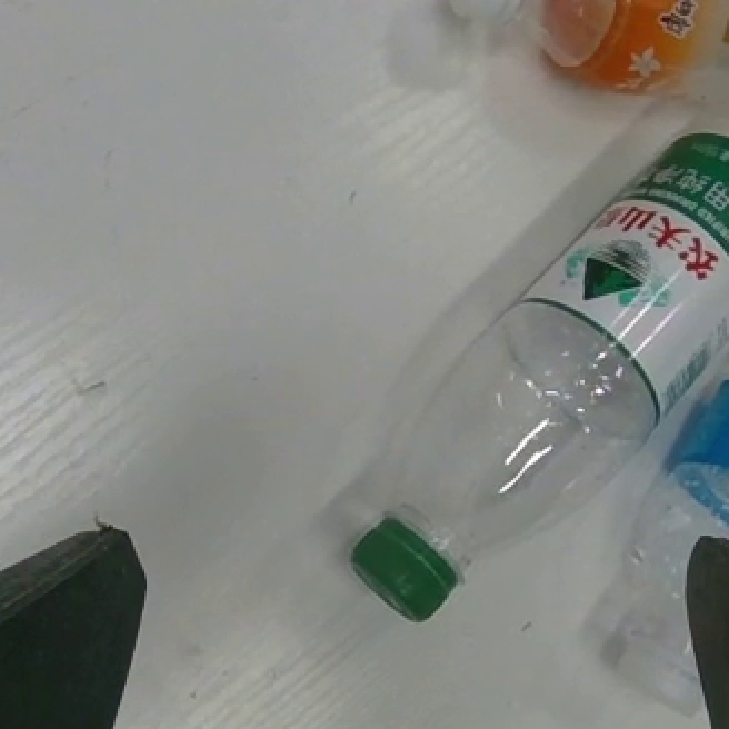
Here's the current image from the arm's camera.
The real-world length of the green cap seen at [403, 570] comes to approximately 3 cm.
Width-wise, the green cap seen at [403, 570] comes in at 2 cm.
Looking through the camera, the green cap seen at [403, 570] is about 29 cm away.
